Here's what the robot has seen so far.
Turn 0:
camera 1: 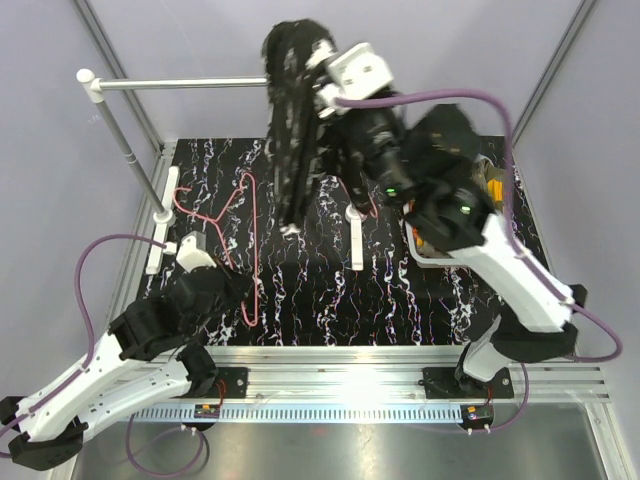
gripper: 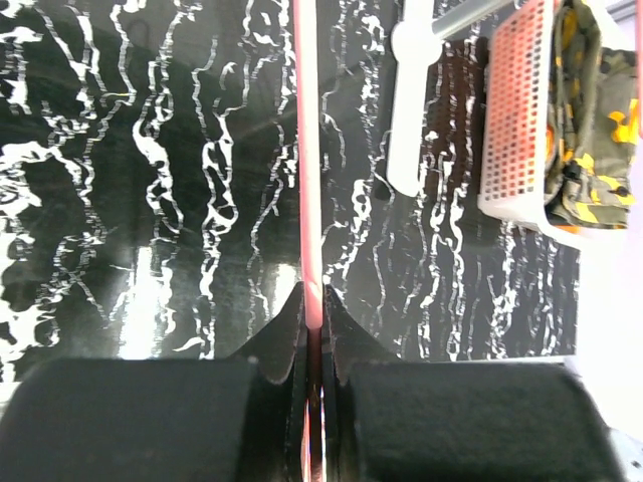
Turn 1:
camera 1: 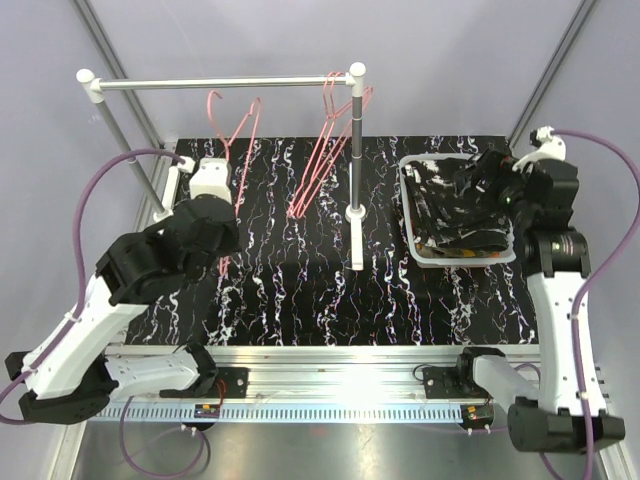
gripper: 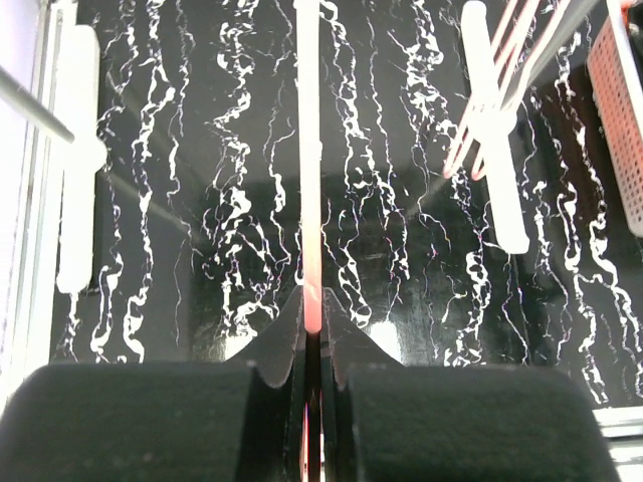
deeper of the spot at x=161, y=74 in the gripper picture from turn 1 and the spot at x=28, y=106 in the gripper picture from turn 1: the spot at x=161, y=74 in the gripper picture from turn 1
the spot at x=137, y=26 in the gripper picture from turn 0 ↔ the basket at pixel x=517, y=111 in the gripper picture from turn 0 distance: 44.1 cm
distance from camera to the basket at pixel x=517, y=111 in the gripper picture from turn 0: 49.8 cm
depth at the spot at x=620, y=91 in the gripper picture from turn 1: 48.4 cm
